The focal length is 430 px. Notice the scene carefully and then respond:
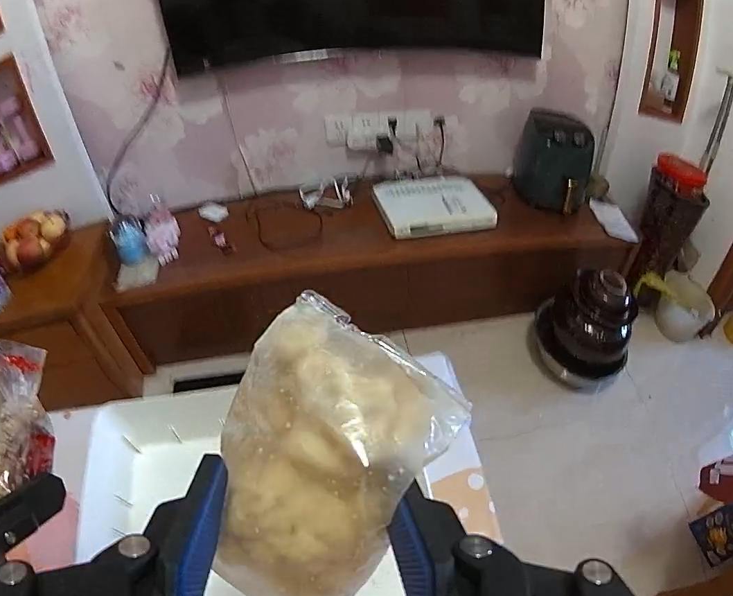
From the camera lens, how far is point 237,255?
3.614 ft

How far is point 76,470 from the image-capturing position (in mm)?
379

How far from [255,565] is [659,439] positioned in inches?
57.36

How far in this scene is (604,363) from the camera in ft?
3.74

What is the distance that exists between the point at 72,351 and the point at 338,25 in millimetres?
1124

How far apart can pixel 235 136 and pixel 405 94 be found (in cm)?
52.5

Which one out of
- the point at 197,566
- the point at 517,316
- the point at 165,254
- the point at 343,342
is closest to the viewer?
the point at 197,566

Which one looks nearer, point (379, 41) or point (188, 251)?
point (379, 41)

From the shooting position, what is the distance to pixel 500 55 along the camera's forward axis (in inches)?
44.44

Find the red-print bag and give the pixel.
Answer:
[14, 425]

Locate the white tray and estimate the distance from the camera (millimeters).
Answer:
(115, 474), 344 millimeters

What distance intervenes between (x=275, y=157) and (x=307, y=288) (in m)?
0.44

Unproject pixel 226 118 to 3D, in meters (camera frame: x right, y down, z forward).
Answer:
(-0.385, -0.539, 1.116)

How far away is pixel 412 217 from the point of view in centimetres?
114.6

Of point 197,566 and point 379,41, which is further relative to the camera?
point 379,41

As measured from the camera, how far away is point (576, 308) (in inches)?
45.04

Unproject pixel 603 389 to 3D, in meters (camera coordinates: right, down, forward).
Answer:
(0.796, 0.270, 1.224)

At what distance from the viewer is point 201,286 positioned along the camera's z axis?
104.2cm

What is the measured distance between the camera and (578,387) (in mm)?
1227

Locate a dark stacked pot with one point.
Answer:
(589, 328)
